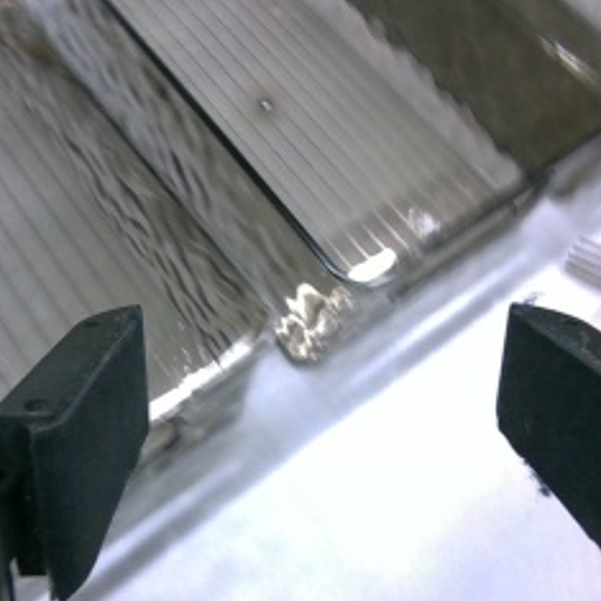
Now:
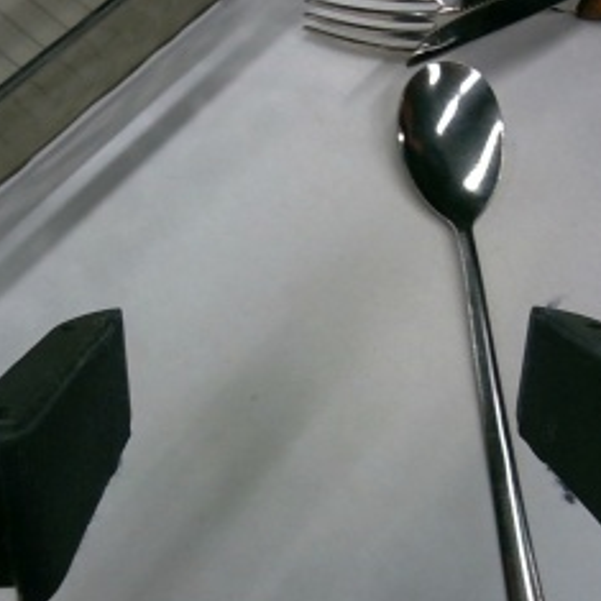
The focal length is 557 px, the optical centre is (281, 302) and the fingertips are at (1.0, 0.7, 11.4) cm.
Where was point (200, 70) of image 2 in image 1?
[495, 276]
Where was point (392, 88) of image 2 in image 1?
out of view
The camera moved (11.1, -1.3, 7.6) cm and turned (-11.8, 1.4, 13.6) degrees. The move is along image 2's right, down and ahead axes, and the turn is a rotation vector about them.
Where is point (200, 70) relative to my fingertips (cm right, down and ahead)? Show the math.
Same point in image 1: (495, 276)
Lens distortion: small
Without the rotation = (495, 276) rotated by (11.8, -1.4, -13.6) degrees = (462, 110)
Shift in x = 462 − 200 = 262 px
Pixels from centre = 462 − 281 = 181 px
Depth = (focal length × move right − pixels from centre × move ahead) / shift = (557 × 11.1 − 181 × 7.6) / 262 = (6182.7 − 1375.6) / 262 = 4807.1 / 262 = 18.3 cm
Right of the camera = (x − centre x) × depth / focal length = (200 − 281) × 18.3 / 557 = -2.7 cm
Down from the camera = (y − centre y) × depth / focal length = (70 − 302) × 18.3 / 557 = -7.6 cm
From the fingertips = (right, down, depth) − fingertips = (-2.7, -7.6, 18.3) − (1.0, 0.7, 11.4) = (-3.7, -8.3, 6.9) cm
Would the fingertips close on that exact spot? no
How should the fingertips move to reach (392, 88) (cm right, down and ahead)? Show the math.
Same point in image 1: out of view, so can't triangulate
Estimated depth ≈ 18.7 cm
Right of the camera = (x − centre x) × depth / focal length = (392 − 281) × 18.7 / 557 = 3.7 cm
Down from the camera = (y − centre y) × depth / focal length = (88 − 302) × 18.7 / 557 = -7.2 cm
From the fingertips = (right, down, depth) − fingertips = (3.7, -7.2, 18.7) − (1.0, 0.7, 11.4) = (2.7, -7.9, 7.3) cm
Would the fingertips close on that exact spot? no
